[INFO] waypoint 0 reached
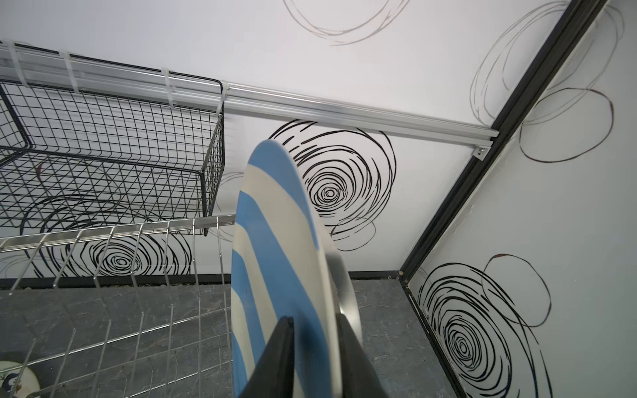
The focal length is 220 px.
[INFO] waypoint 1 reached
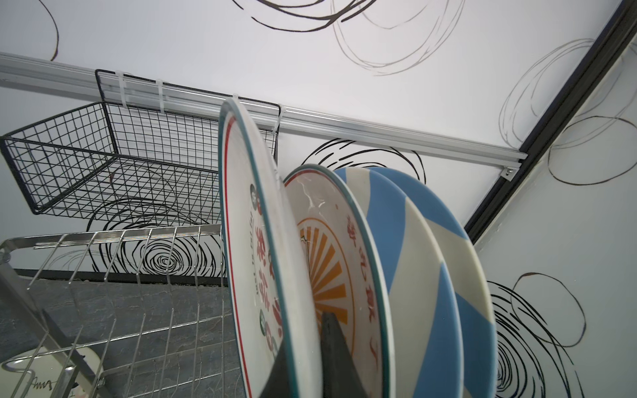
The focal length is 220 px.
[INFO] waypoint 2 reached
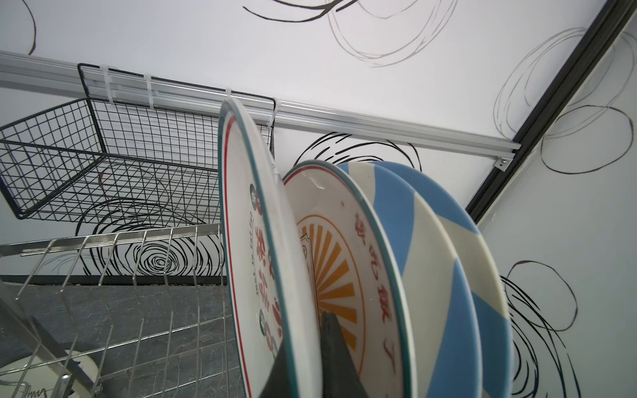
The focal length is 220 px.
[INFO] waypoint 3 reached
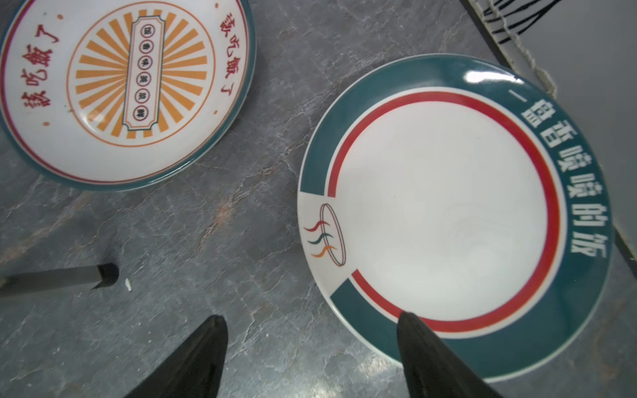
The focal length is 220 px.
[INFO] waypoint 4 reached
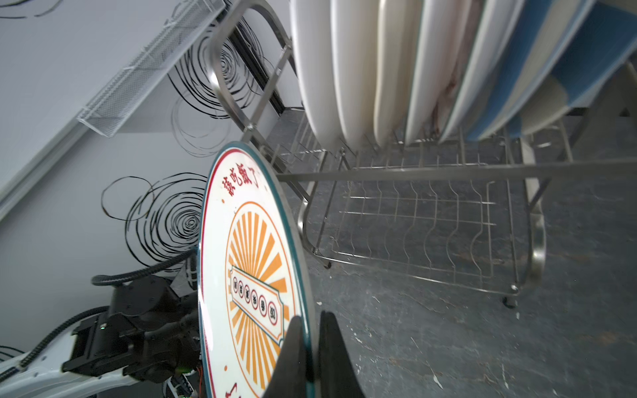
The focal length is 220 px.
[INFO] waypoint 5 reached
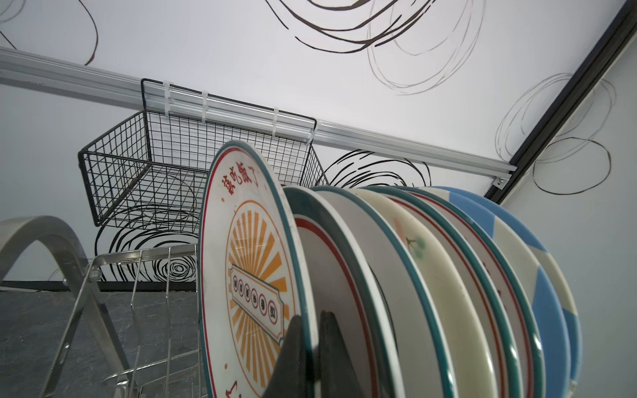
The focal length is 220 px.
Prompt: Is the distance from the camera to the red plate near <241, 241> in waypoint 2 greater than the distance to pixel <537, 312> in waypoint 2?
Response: no

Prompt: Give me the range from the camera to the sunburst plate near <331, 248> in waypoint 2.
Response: 148 mm

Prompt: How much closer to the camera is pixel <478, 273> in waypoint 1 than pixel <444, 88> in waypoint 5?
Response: 317 mm

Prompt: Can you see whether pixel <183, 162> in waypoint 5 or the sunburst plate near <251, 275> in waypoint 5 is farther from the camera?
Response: pixel <183, 162> in waypoint 5

